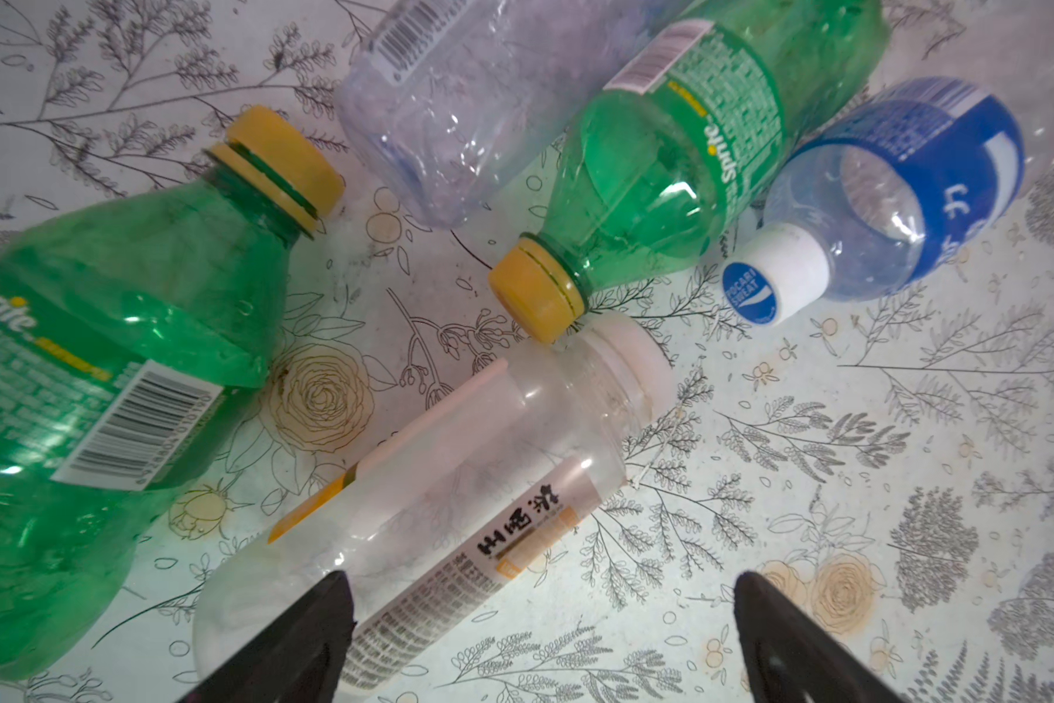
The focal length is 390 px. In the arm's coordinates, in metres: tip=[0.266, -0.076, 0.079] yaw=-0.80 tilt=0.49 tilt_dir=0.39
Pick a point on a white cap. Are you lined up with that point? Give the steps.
White cap: pixel (779, 274)
Going straight down, the gripper lands at: (529, 559)
Gap right in the image ~ 0.087 m
Gap up in the image ~ 0.080 m
Image right, in the arm's axes = (cos(yaw), sin(yaw)) = (cos(-0.80), sin(-0.80)) = (0.697, -0.717)
Image up, in the arm's axes = (-sin(yaw), cos(yaw)) = (0.717, 0.697)
Move = gap right * image right + gap up * image up = 0.087 * (0.697, -0.717) + 0.080 * (0.717, 0.697) = (0.118, -0.007) m
Goal = tip + move = (0.266, -0.076) + (0.118, -0.007) = (0.384, -0.083) m
Distance to move = sqrt(0.118**2 + (-0.007)**2) = 0.118 m
Lined up (within 0.02 m)? 0.118 >= 0.02, so no
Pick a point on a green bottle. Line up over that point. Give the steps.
Green bottle: pixel (688, 133)
Going straight down, the gripper lands at: (529, 559)
Gap right in the image ~ 0.043 m
Gap up in the image ~ 0.112 m
Image right, in the arm's axes = (cos(yaw), sin(yaw)) = (cos(-0.80), sin(-0.80)) = (0.697, -0.717)
Image up, in the arm's axes = (-sin(yaw), cos(yaw)) = (0.717, 0.697)
Move = gap right * image right + gap up * image up = 0.043 * (0.697, -0.717) + 0.112 * (0.717, 0.697) = (0.110, 0.047) m
Goal = tip + move = (0.266, -0.076) + (0.110, 0.047) = (0.376, -0.029) m
Distance to move = sqrt(0.110**2 + 0.047**2) = 0.120 m
Lined up before moving (within 0.02 m)? 0.120 >= 0.02, so no
